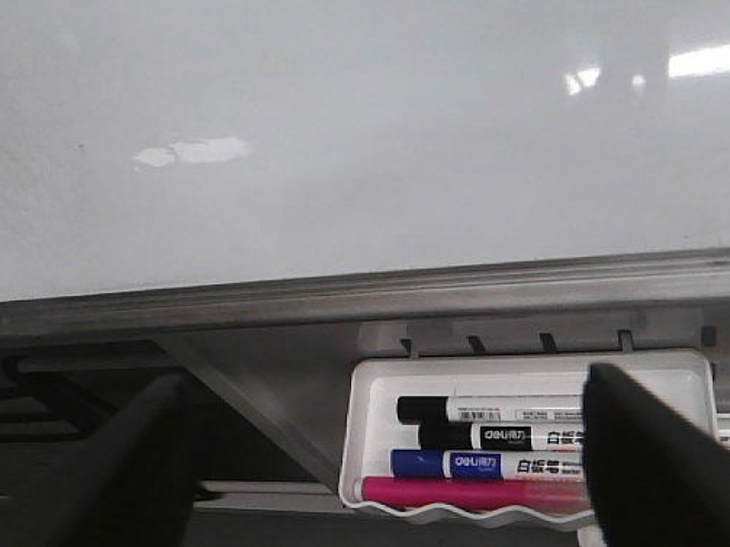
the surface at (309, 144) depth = 28 centimetres
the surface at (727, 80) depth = 22 centimetres
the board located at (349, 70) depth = 26 centimetres
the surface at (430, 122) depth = 26 centimetres
